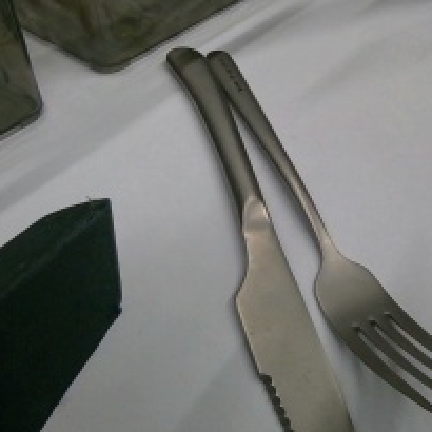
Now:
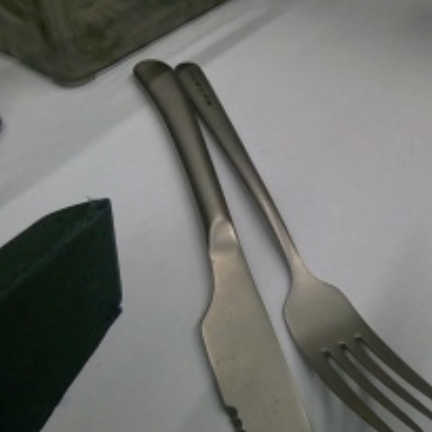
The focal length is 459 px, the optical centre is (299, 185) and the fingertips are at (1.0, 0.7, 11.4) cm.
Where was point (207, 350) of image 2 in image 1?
[242, 322]
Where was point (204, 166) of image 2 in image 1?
[236, 149]
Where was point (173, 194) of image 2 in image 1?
[206, 176]
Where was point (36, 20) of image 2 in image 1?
[77, 7]
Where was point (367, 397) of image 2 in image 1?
[397, 367]
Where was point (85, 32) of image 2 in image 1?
[121, 20]
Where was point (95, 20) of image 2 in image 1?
[131, 8]
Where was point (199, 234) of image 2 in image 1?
[232, 213]
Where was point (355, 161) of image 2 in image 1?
[381, 148]
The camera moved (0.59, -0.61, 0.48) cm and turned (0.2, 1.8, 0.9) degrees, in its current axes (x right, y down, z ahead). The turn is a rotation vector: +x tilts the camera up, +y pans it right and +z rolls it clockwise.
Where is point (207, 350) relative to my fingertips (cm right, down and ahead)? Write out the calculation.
Same point in image 1: (242, 322)
Lens distortion: small
Corrected for the turn = (242, 322) rotated by (-0.2, -1.8, -0.9) degrees = (229, 325)
Disparity in y = 325 - 350 = -25 px
Pixels from centre = 325 - 185 = 140 px
Depth = (focal length · move down - pixels from centre · move ahead) / disparity = (459 · (-0.61) - 140 · 0.48) / (-25) = (-279.99 - 67.2) / (-25) = -347.19 / (-25) = 13.9 cm
Right of the camera = (x - centre x) · depth / focal length = (207 - 299) · 13.9 / 459 = -2.8 cm
Down from the camera = (y - centre y) · depth / focal length = (350 - 185) · 13.9 / 459 = 5.0 cm
Offset = (right, down, depth) - fingertips = (-2.8, 5.0, 13.9) - (1.0, 0.7, 11.4) = (-3.8, 4.3, 2.5) cm
Between the fingers? no
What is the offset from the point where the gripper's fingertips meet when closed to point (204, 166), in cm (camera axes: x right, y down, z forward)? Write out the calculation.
Same point in image 1: (236, 149)
Lens distortion: small
Corrected for the turn = (236, 149) rotated by (-0.2, -1.8, -0.9) degrees = (221, 152)
Disparity in x = 221 - 204 = 17 px
Pixels from centre = 221 - 299 = -78 px
Depth = (focal length · move right - pixels from centre · move ahead) / disparity = (459 · 0.59 - (-78) · 0.48) / 17 = (270.81 - (-37.44)) / 17 = 308.25 / 17 = 18.1 cm
Right of the camera = (x - centre x) · depth / focal length = (204 - 299) · 18.1 / 459 = -3.7 cm
Down from the camera = (y - centre y) · depth / focal length = (166 - 185) · 18.1 / 459 = -0.7 cm
Offset = (right, down, depth) - fingertips = (-3.7, -0.7, 18.1) - (1.0, 0.7, 11.4) = (-4.7, -1.4, 6.7) cm
Between the fingers? no
